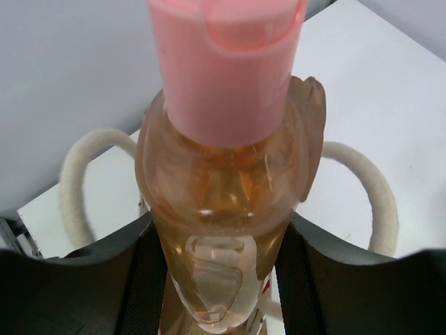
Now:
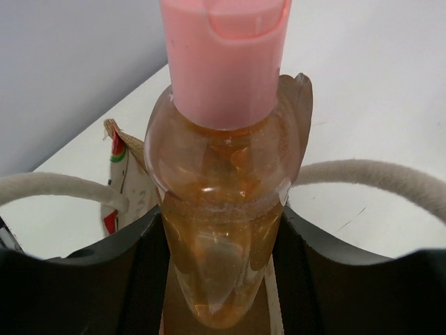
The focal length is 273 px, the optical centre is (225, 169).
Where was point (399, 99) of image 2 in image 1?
[380, 143]
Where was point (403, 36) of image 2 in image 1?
[383, 93]
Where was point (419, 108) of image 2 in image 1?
[396, 152]
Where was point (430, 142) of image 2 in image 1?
[404, 181]
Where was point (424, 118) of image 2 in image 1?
[400, 160]
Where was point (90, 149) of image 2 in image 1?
[114, 165]
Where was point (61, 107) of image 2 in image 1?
[94, 128]
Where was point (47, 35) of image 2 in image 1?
[100, 70]
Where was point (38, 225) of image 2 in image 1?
[61, 231]
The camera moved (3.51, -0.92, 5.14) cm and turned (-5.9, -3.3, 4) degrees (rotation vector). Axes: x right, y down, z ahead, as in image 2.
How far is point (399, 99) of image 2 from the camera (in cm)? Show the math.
In image 1: (380, 143)
Lens distortion: small
Corrected for the turn = (380, 143) rotated by (5.9, 3.3, -4) degrees = (401, 101)
Disparity in x = 401 - 399 = 2 px, too small to triangulate
Estimated depth ≈ 34.9 cm
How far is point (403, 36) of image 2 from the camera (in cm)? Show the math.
In image 1: (383, 93)
Lens distortion: small
Corrected for the turn = (383, 93) rotated by (5.9, 3.3, -4) degrees = (404, 46)
Disparity in y = 46 - 36 = 10 px
Pixels from centre = 46 - 169 = -123 px
Depth = (focal length × move down - pixels from centre × move ahead) / disparity = (273 × (-0.92) - (-123) × 5.14) / 10 = (-251.16 - (-632.22)) / 10 = 381.06 / 10 = 38.1 cm
